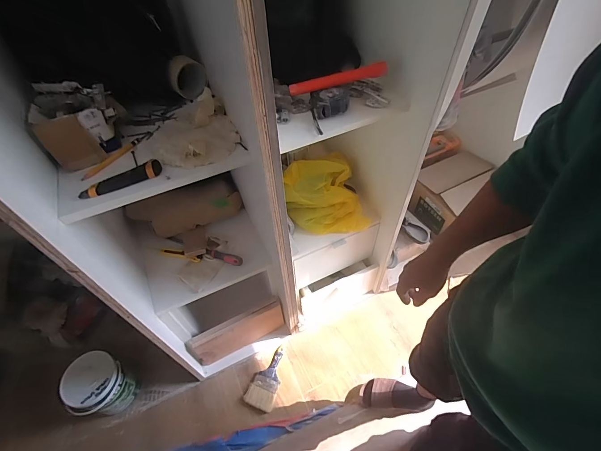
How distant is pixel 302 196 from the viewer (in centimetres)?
101.6

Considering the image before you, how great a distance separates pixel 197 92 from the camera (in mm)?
776

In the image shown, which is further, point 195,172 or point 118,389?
point 118,389

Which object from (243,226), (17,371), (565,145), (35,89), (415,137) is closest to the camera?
(565,145)

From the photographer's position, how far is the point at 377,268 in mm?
1238

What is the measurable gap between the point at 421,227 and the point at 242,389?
980 millimetres

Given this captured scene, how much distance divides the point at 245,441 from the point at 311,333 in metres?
0.43

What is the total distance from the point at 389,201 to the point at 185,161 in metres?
0.72

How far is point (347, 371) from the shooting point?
3.961 feet

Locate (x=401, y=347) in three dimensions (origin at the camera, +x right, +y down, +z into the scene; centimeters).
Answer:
(40.1, 48.5, 125.6)

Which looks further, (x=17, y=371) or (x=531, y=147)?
(x=17, y=371)

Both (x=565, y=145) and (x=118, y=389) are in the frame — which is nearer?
(x=565, y=145)

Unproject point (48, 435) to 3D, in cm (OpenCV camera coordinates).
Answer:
(-86.4, 72.0, 108.6)

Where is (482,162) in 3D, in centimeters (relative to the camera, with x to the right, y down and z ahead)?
(83.2, -29.0, 145.0)

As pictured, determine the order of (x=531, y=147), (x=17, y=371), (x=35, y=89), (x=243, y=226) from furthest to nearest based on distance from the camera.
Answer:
(x=17, y=371) > (x=243, y=226) > (x=35, y=89) > (x=531, y=147)

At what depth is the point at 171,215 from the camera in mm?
1006

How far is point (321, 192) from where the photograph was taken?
1.01 metres

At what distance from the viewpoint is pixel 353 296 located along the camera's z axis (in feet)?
4.55

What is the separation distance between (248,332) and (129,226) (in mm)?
577

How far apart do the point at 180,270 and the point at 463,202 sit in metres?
1.11

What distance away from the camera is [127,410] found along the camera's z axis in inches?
44.56

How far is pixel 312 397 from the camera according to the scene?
1.16 meters

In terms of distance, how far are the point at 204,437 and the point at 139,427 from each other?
0.23 meters
